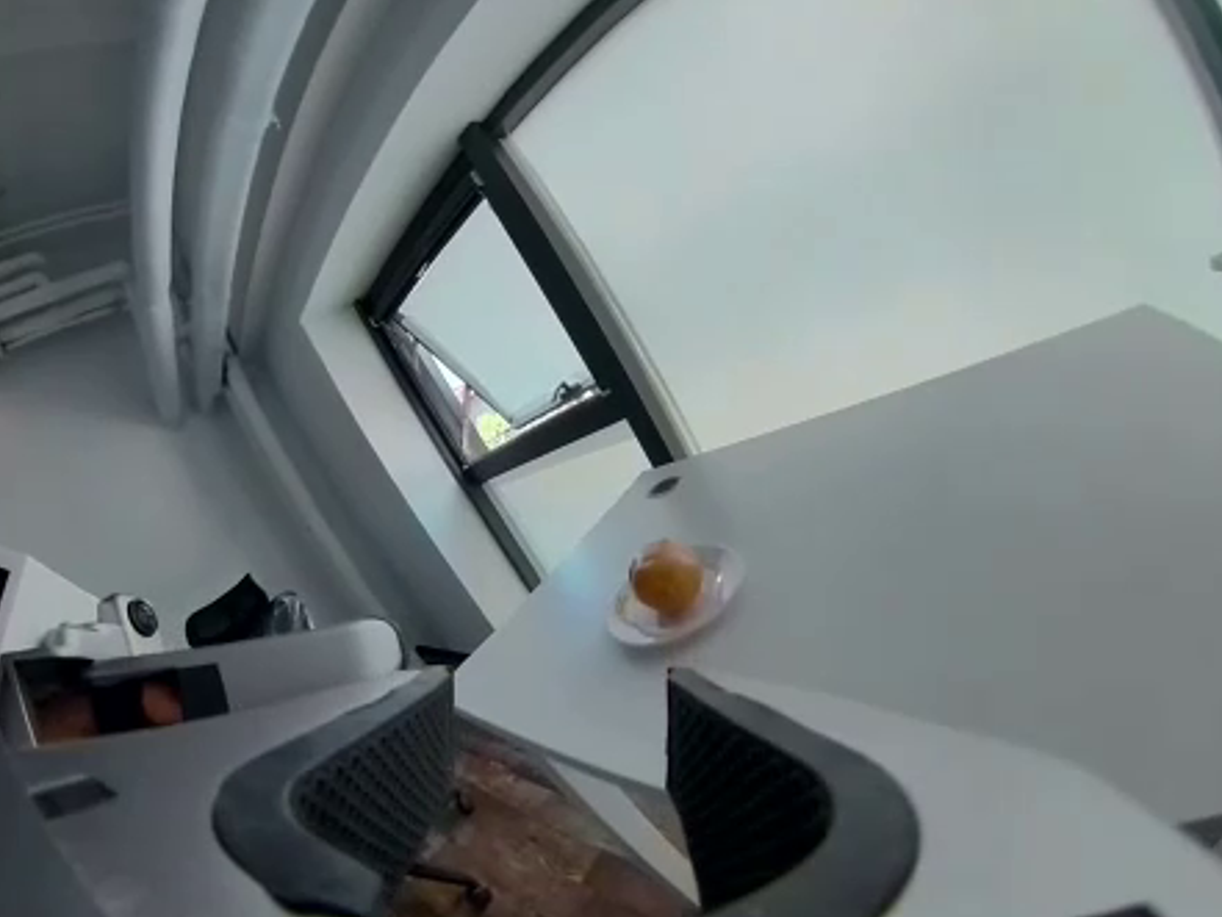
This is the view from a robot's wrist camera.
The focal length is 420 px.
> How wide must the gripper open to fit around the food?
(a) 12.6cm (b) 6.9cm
(b) 6.9cm
